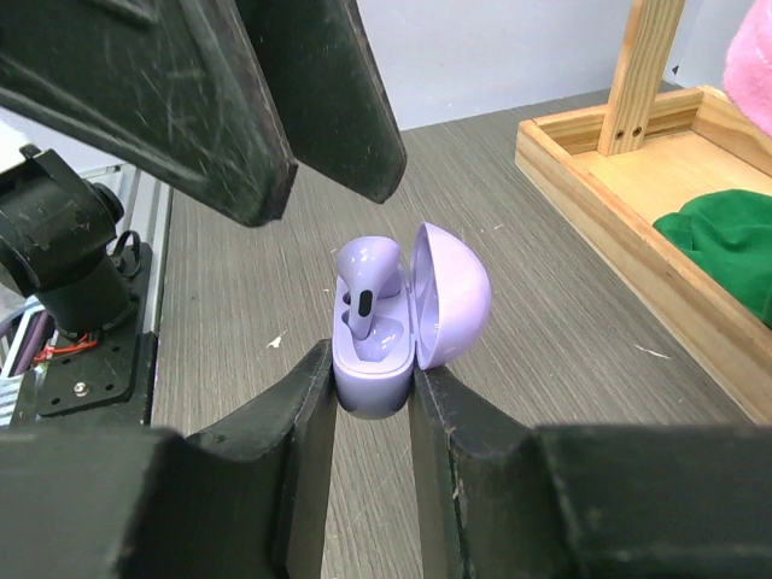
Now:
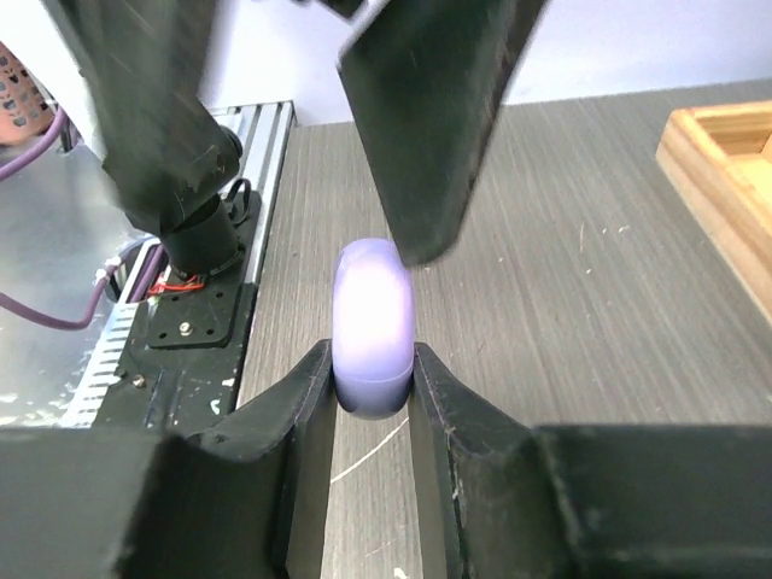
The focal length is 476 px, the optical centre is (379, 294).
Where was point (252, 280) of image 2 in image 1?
[151, 329]
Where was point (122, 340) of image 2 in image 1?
[7, 416]
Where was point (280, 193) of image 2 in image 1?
[171, 242]
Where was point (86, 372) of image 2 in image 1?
out of view
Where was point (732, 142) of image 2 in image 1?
[572, 144]
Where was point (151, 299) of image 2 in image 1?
[38, 367]
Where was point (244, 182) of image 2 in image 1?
[131, 235]
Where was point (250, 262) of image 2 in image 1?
[146, 312]
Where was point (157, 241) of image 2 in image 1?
[40, 308]
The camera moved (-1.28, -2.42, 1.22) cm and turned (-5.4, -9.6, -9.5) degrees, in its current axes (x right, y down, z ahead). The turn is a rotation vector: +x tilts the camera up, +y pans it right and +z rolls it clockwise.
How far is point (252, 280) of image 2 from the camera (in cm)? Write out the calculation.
In image 1: (151, 329)
Lens distortion: small
Without the rotation = (151, 329) rotated by (5.4, 9.6, 9.5) degrees = (243, 254)
Shift in y = 254 - 280 = -26 px
Pixels from centre = 254 - 294 = -40 px
Depth = (focal length * move down - pixels from centre * move ahead) / shift = (476 * (-2.42) - (-40) * 1.22) / (-26) = (-1151.92 - (-48.8)) / (-26) = -1103.12 / (-26) = 42.4 cm
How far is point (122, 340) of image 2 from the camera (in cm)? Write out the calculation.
In image 1: (7, 416)
Lens distortion: small
Without the rotation = (7, 416) rotated by (5.4, 9.6, 9.5) degrees = (116, 310)
Shift in y = 310 - 340 = -30 px
Pixels from centre = 310 - 294 = 16 px
Depth = (focal length * move down - pixels from centre * move ahead) / shift = (476 * (-2.42) - 16 * 1.22) / (-30) = (-1151.92 - 19.52) / (-30) = -1171.44 / (-30) = 39.0 cm
